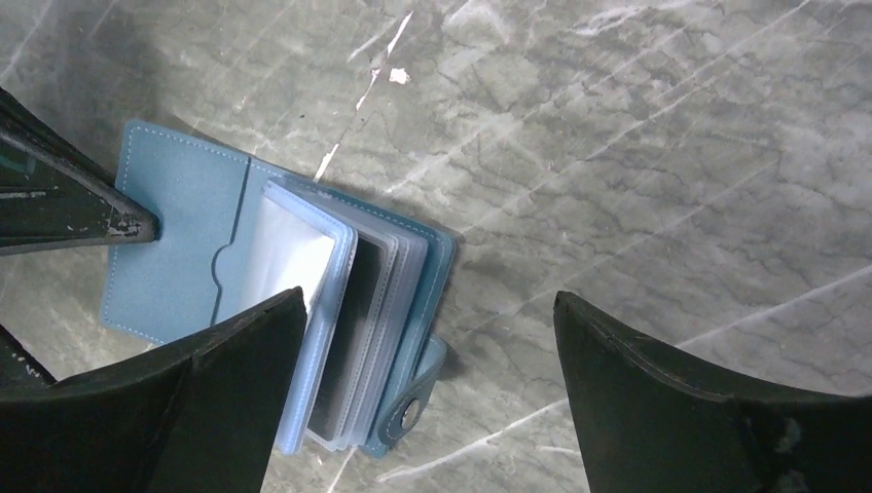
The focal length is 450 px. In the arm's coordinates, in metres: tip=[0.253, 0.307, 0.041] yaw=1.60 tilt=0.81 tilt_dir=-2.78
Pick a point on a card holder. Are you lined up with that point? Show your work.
Card holder: at (180, 282)
Going straight down, the gripper lands at: (454, 283)
Error right in the picture ~ -0.136 m
Error up in the picture ~ -0.007 m
Picture right, in the arm's axes = (cos(yaw), sin(yaw)) = (cos(1.60), sin(1.60)) = (-0.029, 1.000)
Picture up, in the arm's axes = (-sin(yaw), cos(yaw)) = (-1.000, -0.029)
Move = error right * picture right + error up * picture up = -0.136 * (-0.029, 1.000) + (-0.007) * (-1.000, -0.029) = (0.011, -0.136) m
Goal = tip + move = (0.253, 0.307) + (0.011, -0.136) = (0.264, 0.171) m
Distance to move = sqrt(0.011**2 + (-0.136)**2) = 0.136 m
Lined up (within 0.02 m)? 0.136 >= 0.02, so no
